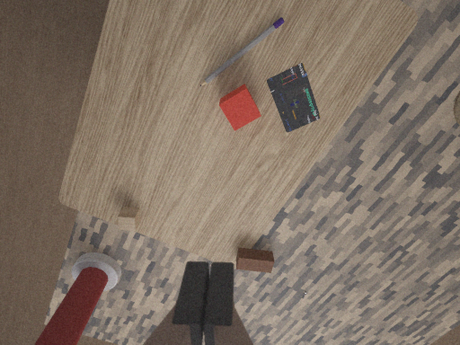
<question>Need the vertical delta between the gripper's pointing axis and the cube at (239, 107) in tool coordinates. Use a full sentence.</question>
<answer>To line the gripper up with the cube at (239, 107) in its own frame, it must move 0.9cm up.</answer>
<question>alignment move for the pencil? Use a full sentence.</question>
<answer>Getting the TCP in line with the pencil takes 1.5cm right and 7.6cm up.</answer>
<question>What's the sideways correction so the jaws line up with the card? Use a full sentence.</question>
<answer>The side offset from the fingertips to the card works out to 8.9cm right.</answer>
